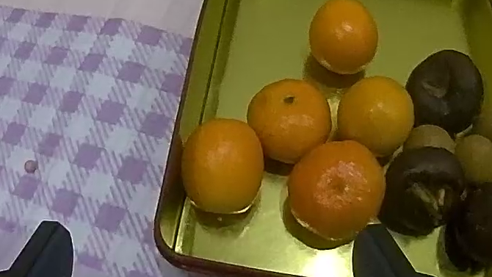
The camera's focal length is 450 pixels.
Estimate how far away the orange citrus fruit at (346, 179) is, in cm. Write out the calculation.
True size ~ 4.0 cm
Opposite edges: (302, 224), (371, 154)
Apparent size = sqrt((371 - 302)**2 + (224 - 154)**2) = 98 px
Depth = focal length * true size / apparent size = 450 * 4.0 / 98 = 18.4 cm
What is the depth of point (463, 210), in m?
0.173
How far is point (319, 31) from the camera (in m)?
0.217
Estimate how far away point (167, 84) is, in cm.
23.9
